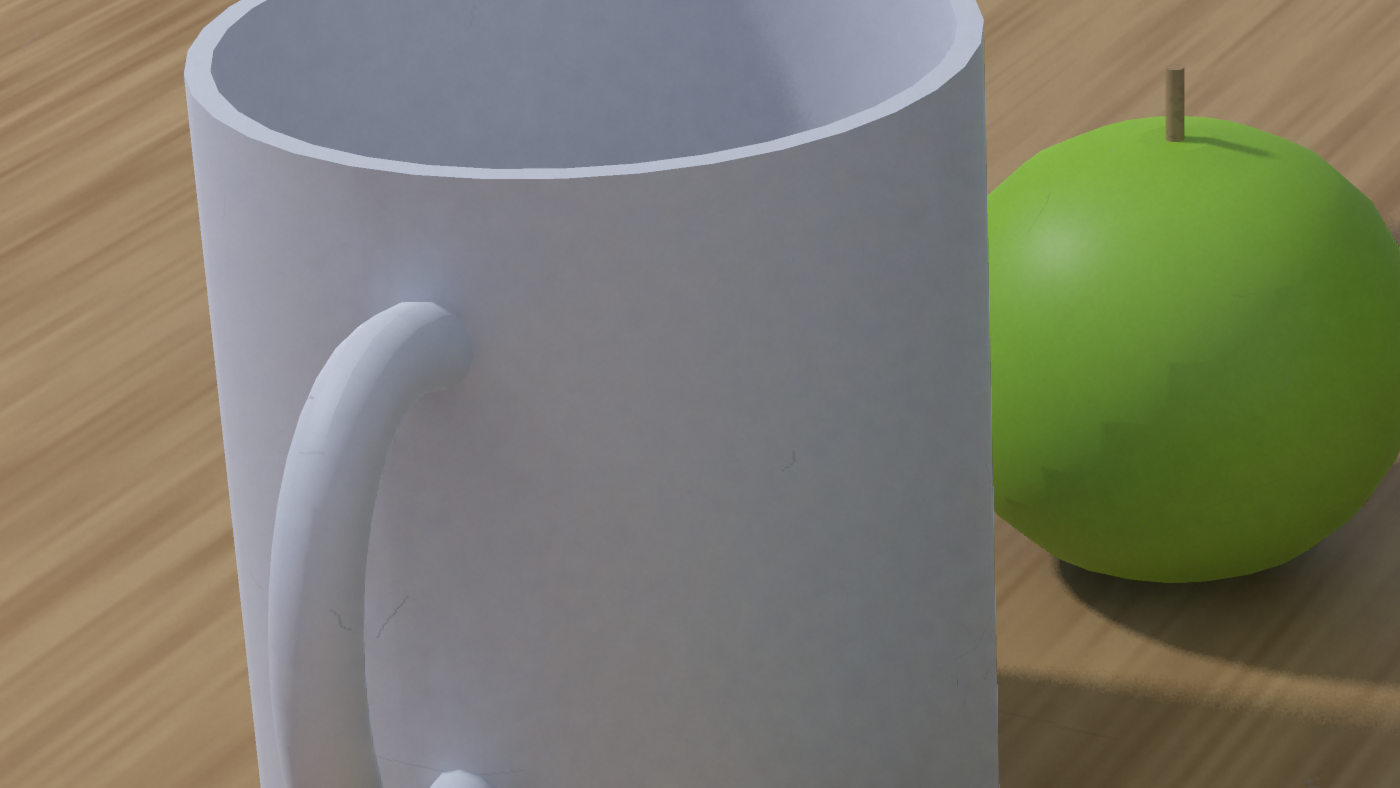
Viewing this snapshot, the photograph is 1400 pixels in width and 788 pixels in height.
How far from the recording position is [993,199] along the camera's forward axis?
53.5 centimetres

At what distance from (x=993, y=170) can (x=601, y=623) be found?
0.274 m

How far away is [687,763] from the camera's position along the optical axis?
441mm

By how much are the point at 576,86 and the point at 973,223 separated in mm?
74

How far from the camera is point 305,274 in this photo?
42.8 centimetres

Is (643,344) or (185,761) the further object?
(185,761)

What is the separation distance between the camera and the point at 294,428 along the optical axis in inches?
17.30

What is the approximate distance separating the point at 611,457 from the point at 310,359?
3.6 centimetres

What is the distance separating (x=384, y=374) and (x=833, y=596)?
6.4 cm

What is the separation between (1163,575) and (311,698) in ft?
0.535

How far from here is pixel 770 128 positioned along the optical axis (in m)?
0.498

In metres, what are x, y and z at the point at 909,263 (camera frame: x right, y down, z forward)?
(0.023, -0.014, 0.434)

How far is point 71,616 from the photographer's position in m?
0.551

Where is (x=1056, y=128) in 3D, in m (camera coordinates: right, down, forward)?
(0.064, -0.048, 0.709)

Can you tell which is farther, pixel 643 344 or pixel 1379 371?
pixel 1379 371

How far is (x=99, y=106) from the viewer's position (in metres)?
0.745

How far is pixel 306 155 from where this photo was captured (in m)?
0.422

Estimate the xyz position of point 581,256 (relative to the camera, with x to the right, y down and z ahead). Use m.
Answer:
(-0.013, -0.014, 0.415)

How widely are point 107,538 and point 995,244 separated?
0.141 meters

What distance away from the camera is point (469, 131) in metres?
0.500

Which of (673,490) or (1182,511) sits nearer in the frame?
(673,490)
